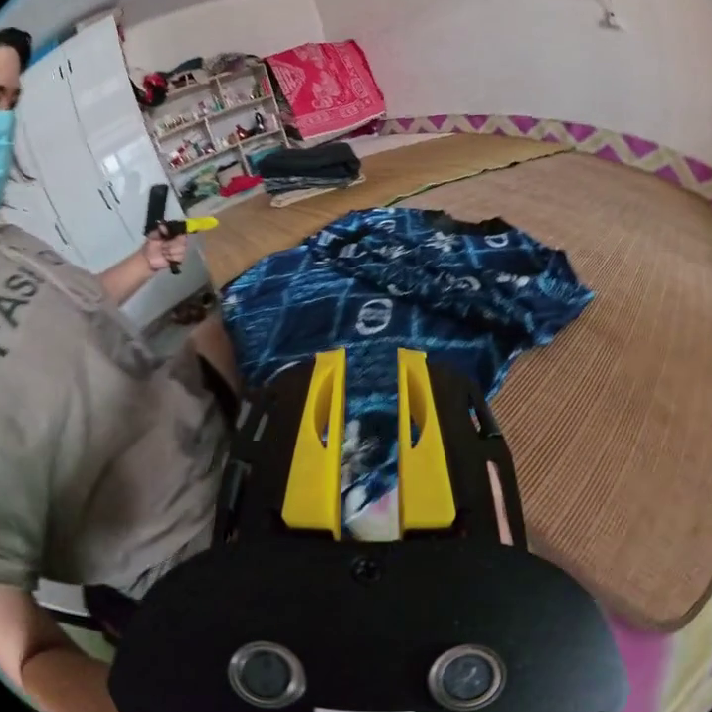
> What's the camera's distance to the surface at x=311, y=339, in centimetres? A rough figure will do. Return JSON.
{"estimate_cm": 52}
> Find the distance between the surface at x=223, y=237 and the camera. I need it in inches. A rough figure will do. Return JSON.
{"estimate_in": 46}
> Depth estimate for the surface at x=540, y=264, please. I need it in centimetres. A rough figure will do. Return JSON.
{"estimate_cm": 50}
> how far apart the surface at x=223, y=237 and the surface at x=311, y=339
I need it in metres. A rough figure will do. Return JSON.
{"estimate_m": 0.98}
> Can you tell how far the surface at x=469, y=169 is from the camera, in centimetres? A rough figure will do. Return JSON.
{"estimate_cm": 119}
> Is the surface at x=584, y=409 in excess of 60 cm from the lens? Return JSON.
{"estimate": false}
